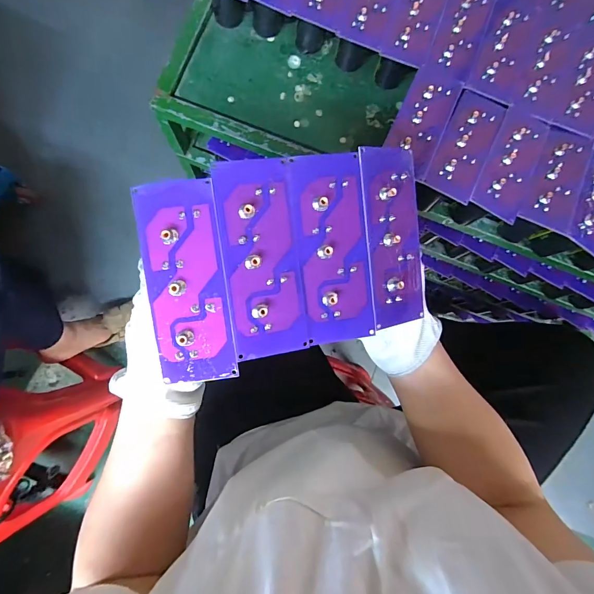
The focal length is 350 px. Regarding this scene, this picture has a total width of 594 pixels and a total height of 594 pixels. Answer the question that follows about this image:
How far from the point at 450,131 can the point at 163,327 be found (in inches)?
14.15

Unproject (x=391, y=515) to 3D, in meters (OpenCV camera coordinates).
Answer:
(0.059, 0.135, 0.224)

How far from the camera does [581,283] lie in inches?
20.04

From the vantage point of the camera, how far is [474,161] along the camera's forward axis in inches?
14.87

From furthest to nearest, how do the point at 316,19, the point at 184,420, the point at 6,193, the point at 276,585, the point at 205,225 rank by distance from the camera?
the point at 6,193 > the point at 316,19 > the point at 184,420 > the point at 205,225 > the point at 276,585

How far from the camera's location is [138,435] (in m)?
0.30

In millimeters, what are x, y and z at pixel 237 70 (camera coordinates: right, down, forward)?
(-75, -286, 429)

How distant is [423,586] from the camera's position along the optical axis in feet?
0.64

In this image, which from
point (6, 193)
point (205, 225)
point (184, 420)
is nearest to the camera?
point (205, 225)

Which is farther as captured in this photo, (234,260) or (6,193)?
(6,193)

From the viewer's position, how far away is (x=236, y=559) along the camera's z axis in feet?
0.69

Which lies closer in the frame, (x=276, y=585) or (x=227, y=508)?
(x=276, y=585)

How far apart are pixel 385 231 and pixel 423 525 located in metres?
0.20

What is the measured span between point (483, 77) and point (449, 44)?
0.06m

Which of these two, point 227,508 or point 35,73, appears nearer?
point 227,508

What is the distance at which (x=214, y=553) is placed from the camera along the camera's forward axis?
219 millimetres

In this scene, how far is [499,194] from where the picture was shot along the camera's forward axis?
373 mm

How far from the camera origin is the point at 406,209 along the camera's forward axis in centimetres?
28.0

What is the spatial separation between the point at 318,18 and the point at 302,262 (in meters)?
0.33

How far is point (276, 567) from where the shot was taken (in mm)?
198

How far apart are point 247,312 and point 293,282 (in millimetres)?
39

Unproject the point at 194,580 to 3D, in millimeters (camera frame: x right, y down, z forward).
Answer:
(-59, 162, 207)

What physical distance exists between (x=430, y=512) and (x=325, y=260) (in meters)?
0.18
